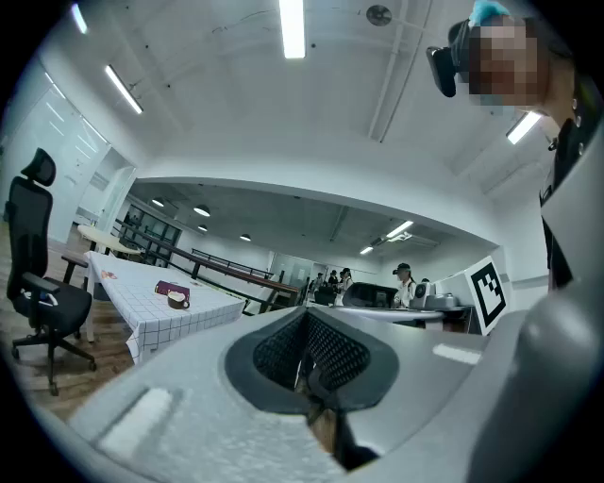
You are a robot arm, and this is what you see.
Question: Depth of pixel (379, 141) from the viewer?
Answer: Roughly 1.88 meters.

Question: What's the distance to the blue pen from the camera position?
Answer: I can't find the blue pen in this picture.

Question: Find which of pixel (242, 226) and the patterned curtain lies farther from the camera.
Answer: This photo doesn't show any patterned curtain.

Question: Tell me how far into the scene pixel (273, 117) sits, measured from the camera.
Answer: 2.17 meters from the camera.

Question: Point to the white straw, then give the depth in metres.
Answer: I can't tell, because I don't see any white straw.

